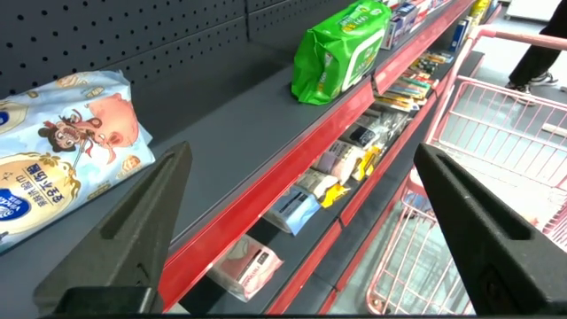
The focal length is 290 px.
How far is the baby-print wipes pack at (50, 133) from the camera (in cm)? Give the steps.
Real size: about 12.4 cm
Opposite edges: (32, 89), (80, 206)
Size in pixels = sqrt((80 - 32)^2 + (206 - 89)^2) = 126 px
Distance = focal length * real size / size in pixels = 290 * 12.4 / 126 = 28.5 cm
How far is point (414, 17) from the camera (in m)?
0.668
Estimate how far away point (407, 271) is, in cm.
121.7
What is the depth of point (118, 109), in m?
0.296
